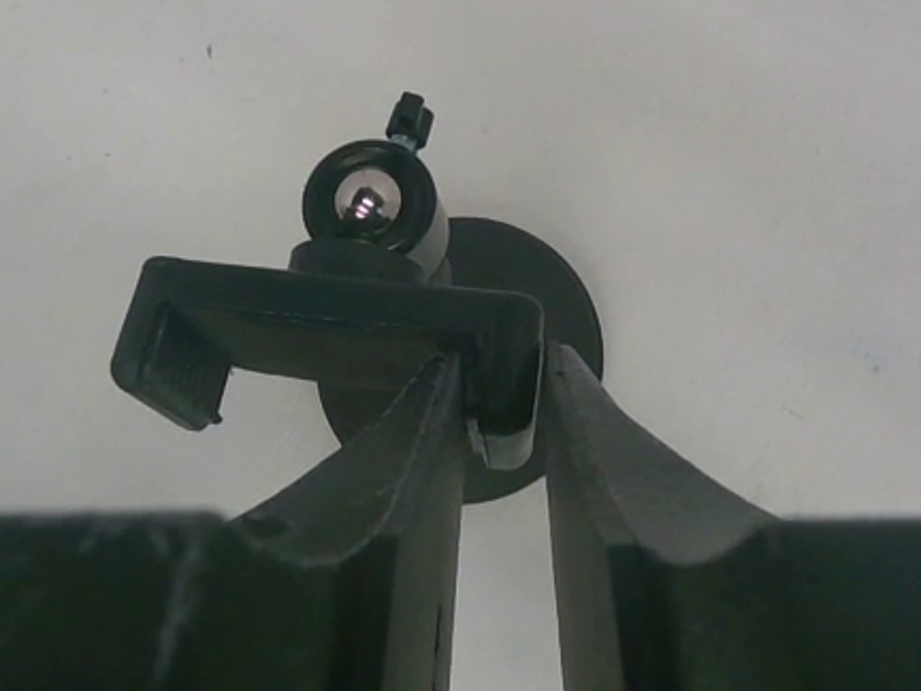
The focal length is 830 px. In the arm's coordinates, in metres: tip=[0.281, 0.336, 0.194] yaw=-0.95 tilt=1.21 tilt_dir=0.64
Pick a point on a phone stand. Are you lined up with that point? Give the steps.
Phone stand: pixel (337, 320)
Where the gripper would land if lowered vertically: (502, 365)
Gap right in the picture: about -0.026 m
Gap up in the picture: about 0.005 m
Picture right, in the arm's axes = (cos(yaw), sin(yaw)) = (cos(-0.95), sin(-0.95)) = (0.582, -0.813)
Picture up, in the arm's axes = (-sin(yaw), cos(yaw)) = (0.813, 0.582)
Move = gap right * picture right + gap up * picture up = -0.026 * (0.582, -0.813) + 0.005 * (0.813, 0.582) = (-0.011, 0.024) m
New position = tip + move = (0.281, 0.336) + (-0.011, 0.024) = (0.270, 0.360) m
Length of the move = sqrt((-0.011)^2 + 0.024^2) = 0.026 m
Lined up (within 0.02 m)? 0.026 >= 0.02, so no
